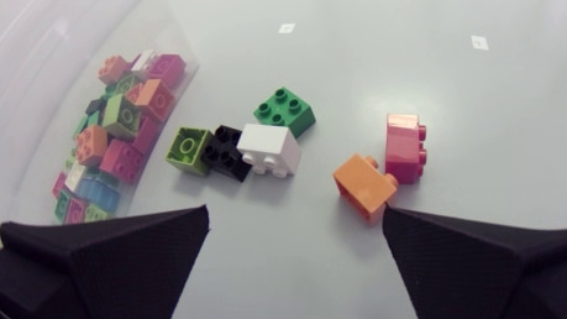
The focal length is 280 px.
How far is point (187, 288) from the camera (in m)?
0.169
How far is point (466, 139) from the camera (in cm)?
16.8
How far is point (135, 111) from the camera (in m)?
0.219
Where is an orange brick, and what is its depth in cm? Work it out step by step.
Location: (365, 183)
Opposite edges: (350, 201), (379, 172)
Span in the image = √((379 − 350)² + (201 − 172)²) = 41 px
Physical span ≈ 2.2 cm
Depth = focal length × physical span ÷ span in the image = 280 × 2.2 ÷ 41 = 15.0 cm
